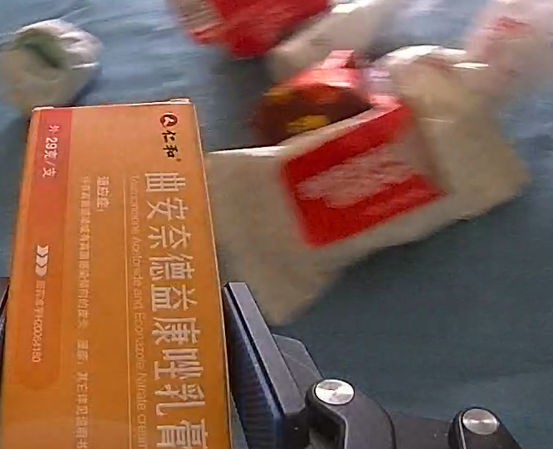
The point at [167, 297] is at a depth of 10.2 centimetres.
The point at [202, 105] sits 27.9 centimetres from the camera.
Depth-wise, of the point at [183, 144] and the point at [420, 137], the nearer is the point at [183, 144].
